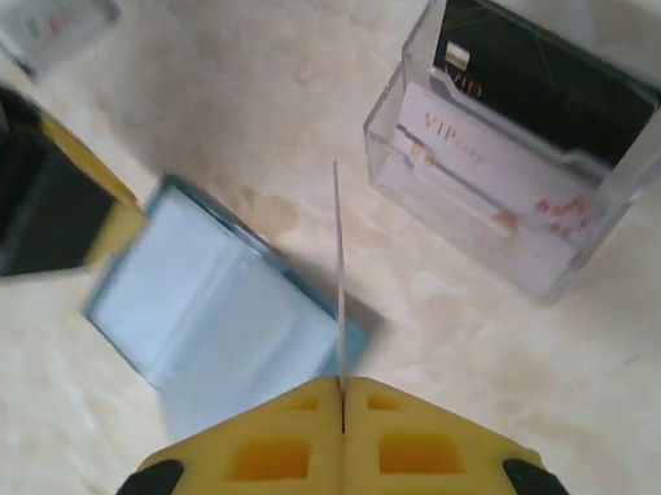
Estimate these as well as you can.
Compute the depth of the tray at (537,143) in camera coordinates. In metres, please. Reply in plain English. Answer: Along the camera's viewing axis, the tray at (537,143) is 0.188 m out.
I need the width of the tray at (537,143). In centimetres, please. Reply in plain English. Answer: The estimated width of the tray at (537,143) is 10.4 cm.
